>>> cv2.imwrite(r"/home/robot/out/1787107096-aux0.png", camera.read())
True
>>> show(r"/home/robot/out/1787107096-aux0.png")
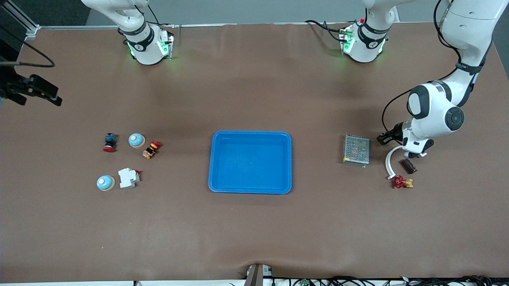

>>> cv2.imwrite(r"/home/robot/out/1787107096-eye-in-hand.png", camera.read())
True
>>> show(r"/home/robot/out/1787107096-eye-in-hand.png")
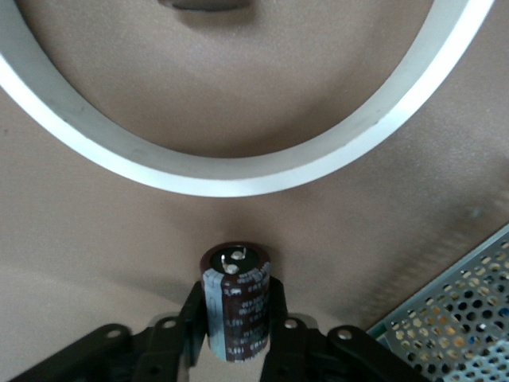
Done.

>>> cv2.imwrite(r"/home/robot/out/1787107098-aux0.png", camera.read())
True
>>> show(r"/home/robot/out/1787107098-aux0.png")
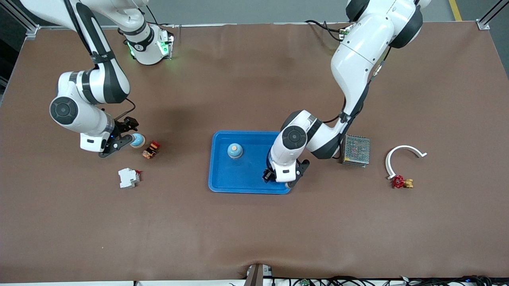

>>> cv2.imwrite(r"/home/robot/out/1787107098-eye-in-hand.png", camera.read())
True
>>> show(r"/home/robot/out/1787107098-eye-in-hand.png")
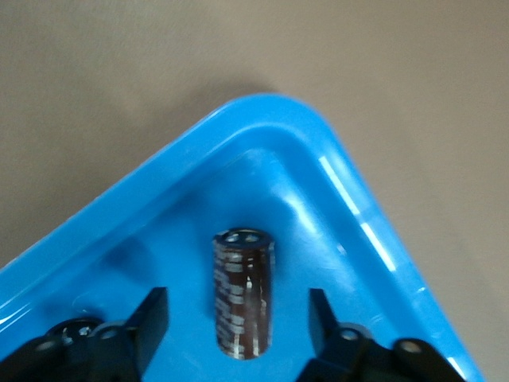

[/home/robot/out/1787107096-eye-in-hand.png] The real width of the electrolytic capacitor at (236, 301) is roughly 0.028 m.
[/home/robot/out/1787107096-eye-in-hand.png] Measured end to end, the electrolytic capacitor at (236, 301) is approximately 0.053 m.
